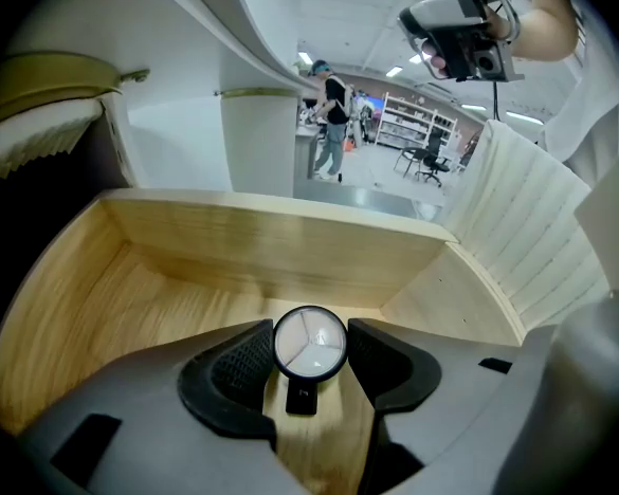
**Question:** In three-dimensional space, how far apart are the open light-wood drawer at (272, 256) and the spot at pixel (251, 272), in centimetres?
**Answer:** About 2.9 cm.

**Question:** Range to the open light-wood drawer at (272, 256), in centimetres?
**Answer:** About 10.1 cm.

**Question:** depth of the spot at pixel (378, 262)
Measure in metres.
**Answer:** About 0.098 m.

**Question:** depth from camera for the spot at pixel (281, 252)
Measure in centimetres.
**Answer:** About 9.8 cm.

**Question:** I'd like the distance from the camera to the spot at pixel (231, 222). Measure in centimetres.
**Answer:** About 8.3 cm.

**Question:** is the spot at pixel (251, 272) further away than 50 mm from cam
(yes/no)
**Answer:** Yes.

